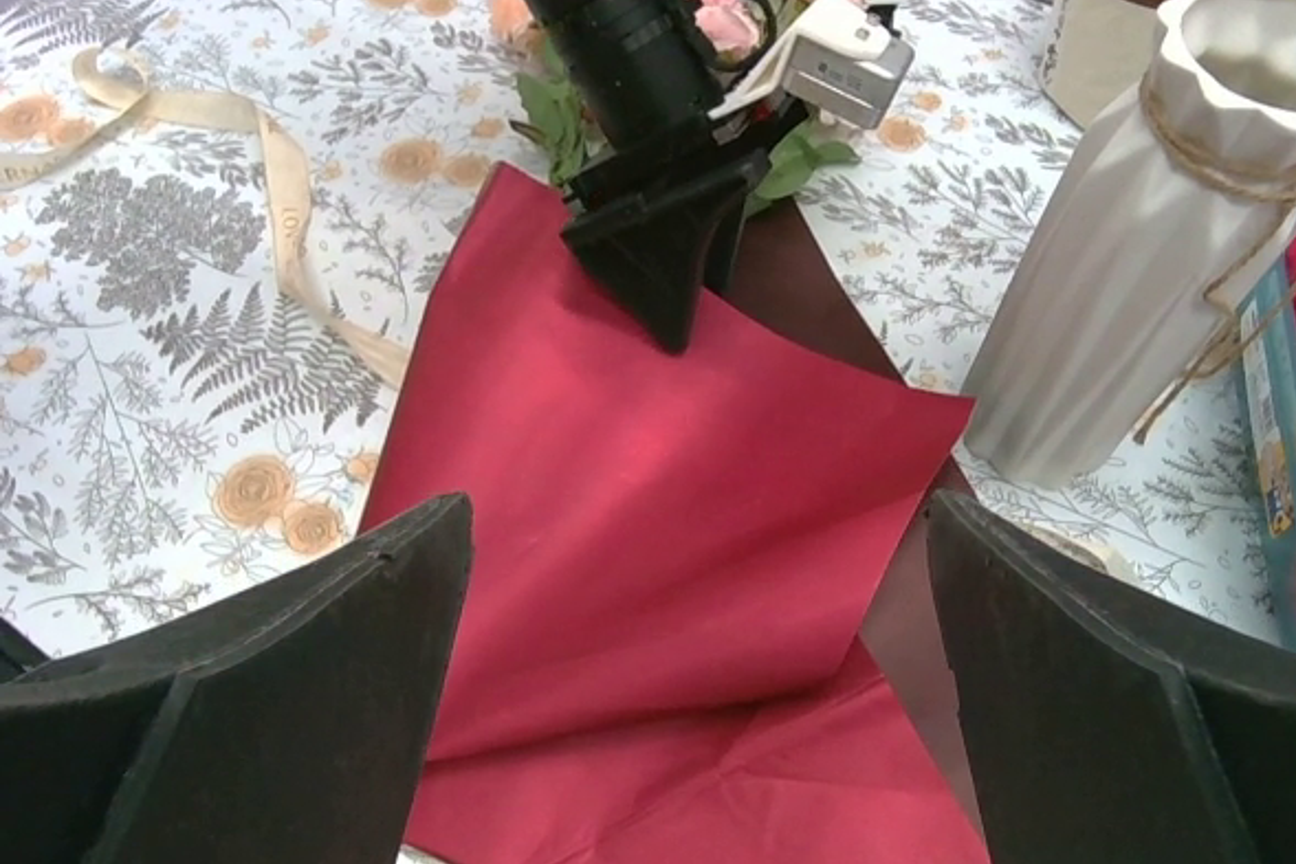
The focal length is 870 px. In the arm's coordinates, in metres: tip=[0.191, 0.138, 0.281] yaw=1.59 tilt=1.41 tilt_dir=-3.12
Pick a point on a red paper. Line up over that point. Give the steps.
Red paper: at (672, 730)
Spot straight below the gripper: (717, 745)
Error right in the image ≈ -0.020 m
Error up in the image ≈ 0.005 m
Image right, in the arm's axes = (cos(yaw), sin(yaw)) = (cos(1.59), sin(1.59)) = (-0.019, 1.000)
Image up, in the arm's axes = (-sin(yaw), cos(yaw)) = (-1.000, -0.019)
Move = error right × image right + error up × image up = -0.020 × (-0.019, 1.000) + 0.005 × (-1.000, -0.019) = (-0.005, -0.020) m
Target = tip + move = (0.191, 0.138) + (-0.005, -0.020) = (0.186, 0.118) m
Length of the move = √((-0.005)² + (-0.020)²) = 0.021 m
Lined up to begin with (within 0.02 m)? 0.021 ≥ 0.02, so no
